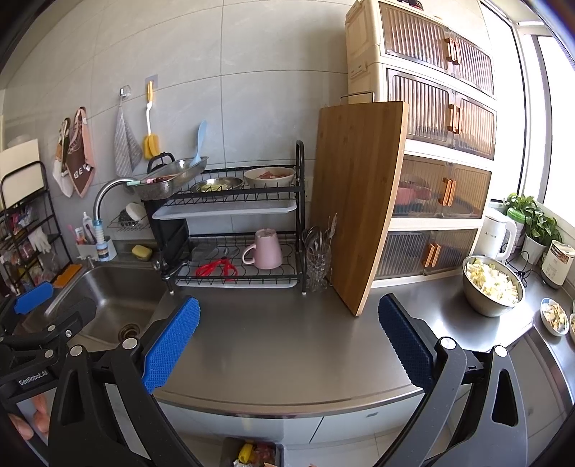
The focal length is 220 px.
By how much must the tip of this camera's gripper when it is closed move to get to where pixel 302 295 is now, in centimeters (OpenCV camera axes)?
(4.2, 12.7, 46.7)

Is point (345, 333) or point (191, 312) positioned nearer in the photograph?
point (191, 312)

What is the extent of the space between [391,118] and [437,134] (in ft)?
0.628

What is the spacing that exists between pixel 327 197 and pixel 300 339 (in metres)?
0.384

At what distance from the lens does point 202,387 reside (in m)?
0.344

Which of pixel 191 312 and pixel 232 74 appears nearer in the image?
pixel 191 312

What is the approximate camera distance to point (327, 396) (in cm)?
33.3

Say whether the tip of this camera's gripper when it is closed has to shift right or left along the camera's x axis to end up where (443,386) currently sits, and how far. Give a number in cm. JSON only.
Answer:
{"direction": "right", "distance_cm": 4.8}

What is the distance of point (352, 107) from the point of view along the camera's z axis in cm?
43.9

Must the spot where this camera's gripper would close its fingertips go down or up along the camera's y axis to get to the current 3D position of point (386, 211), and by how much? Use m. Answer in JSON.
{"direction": "up", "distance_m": 0.083}

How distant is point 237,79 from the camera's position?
0.538 m

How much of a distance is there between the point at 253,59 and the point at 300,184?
17.26 inches

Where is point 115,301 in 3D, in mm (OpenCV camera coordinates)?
(-807, 308, 780)

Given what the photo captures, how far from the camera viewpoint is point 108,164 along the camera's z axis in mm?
626

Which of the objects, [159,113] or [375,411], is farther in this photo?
[159,113]

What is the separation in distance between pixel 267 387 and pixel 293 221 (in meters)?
0.537

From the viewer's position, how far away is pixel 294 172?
1.830ft

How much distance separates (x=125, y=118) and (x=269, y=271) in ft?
2.465

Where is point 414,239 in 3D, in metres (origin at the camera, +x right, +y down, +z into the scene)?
(0.352, 0.008, 0.540)

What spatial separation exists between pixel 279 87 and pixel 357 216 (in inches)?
17.58

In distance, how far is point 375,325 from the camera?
19.08 inches

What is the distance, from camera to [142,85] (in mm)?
506

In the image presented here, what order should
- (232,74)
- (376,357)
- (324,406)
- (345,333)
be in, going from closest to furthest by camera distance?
1. (324,406)
2. (376,357)
3. (345,333)
4. (232,74)

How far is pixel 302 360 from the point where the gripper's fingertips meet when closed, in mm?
363

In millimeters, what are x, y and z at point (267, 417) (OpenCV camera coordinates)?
(-35, 334, 306)

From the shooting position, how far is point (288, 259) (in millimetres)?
684

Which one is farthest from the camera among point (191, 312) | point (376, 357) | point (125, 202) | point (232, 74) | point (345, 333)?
point (125, 202)
